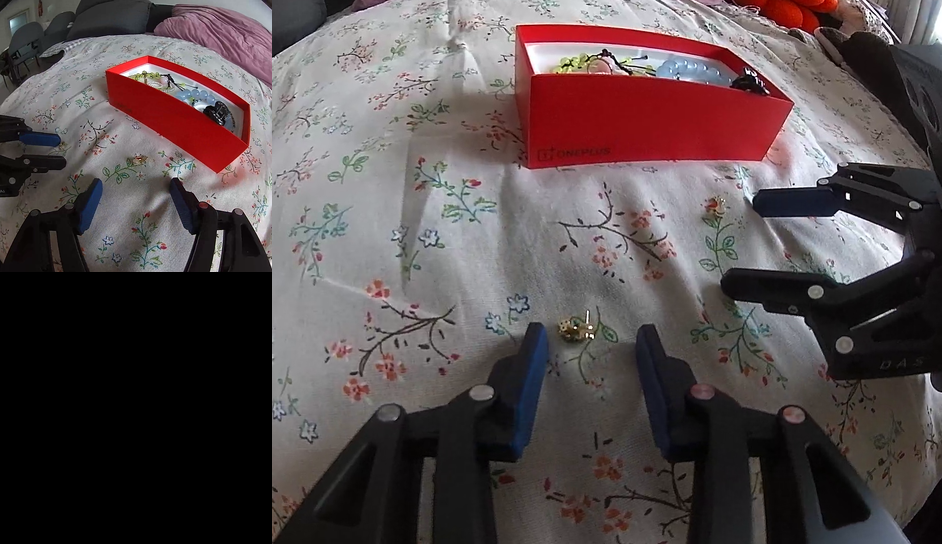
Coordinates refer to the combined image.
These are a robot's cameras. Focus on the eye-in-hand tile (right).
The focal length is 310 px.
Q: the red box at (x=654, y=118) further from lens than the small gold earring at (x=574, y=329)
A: yes
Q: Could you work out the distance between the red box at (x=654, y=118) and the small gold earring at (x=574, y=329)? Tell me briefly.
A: I get 11.8 cm.
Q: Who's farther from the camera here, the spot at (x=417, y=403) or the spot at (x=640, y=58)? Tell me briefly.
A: It would be the spot at (x=640, y=58).
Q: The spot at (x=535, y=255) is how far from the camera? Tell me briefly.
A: Looks like 13.2 cm.
